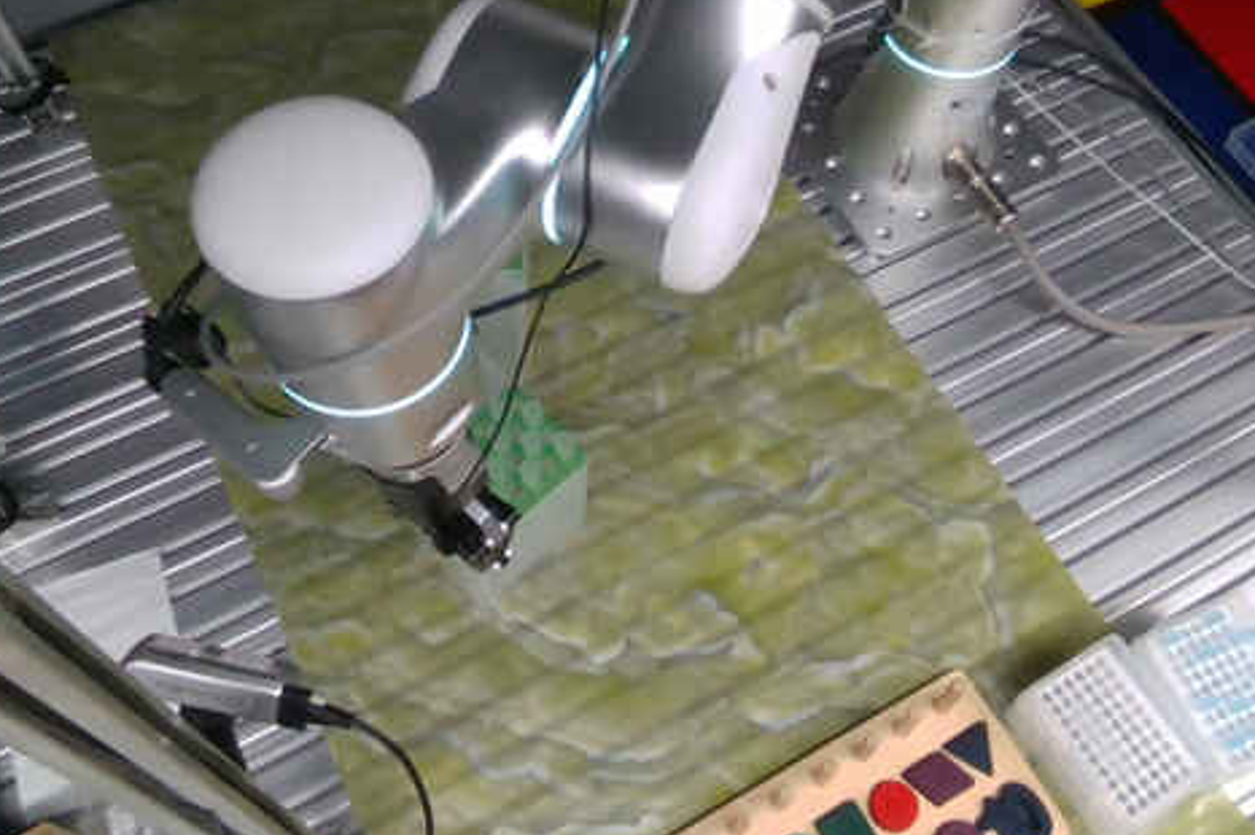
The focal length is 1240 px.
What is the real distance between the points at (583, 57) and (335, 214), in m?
0.150
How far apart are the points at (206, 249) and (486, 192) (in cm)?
11.5
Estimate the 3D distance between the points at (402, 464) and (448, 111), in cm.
20.5
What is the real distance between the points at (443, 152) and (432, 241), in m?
0.036
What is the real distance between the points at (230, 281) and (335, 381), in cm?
7.6
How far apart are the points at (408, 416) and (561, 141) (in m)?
0.155
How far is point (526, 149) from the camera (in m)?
0.526
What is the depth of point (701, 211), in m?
0.526
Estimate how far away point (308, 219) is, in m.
0.449
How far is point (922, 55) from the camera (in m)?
1.068
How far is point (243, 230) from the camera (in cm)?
44.9
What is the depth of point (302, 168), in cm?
45.2
